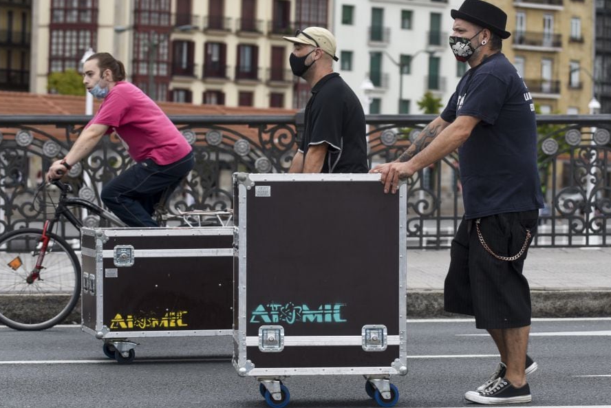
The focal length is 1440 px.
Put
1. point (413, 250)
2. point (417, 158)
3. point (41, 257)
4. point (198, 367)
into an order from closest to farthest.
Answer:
point (417, 158), point (198, 367), point (41, 257), point (413, 250)

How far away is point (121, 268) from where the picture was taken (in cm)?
864

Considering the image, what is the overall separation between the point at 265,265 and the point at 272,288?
4.5 inches

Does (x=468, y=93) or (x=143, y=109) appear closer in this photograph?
(x=468, y=93)

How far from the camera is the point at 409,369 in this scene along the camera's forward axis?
839 cm

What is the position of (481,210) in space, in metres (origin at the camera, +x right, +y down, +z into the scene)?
(0.87, 0.03, 7.15)

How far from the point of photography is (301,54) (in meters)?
7.83

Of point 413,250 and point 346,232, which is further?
point 413,250

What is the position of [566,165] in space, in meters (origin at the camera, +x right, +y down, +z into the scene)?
(2.79, -0.41, 15.40)

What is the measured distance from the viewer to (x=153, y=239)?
8.65 m

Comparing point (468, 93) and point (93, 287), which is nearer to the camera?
point (468, 93)

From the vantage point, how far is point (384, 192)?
273 inches

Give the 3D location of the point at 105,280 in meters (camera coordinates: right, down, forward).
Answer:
(-1.20, 0.46, 8.64)

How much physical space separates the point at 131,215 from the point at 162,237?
1.08m

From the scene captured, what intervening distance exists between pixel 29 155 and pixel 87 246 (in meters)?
5.53

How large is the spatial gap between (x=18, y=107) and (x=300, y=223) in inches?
857

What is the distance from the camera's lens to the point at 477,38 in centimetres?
722

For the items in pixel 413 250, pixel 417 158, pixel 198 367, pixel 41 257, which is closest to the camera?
pixel 417 158

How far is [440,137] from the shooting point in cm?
701

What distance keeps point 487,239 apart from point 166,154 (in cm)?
320

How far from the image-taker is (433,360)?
28.9 ft

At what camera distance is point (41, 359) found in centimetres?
868

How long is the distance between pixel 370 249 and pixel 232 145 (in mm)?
7455
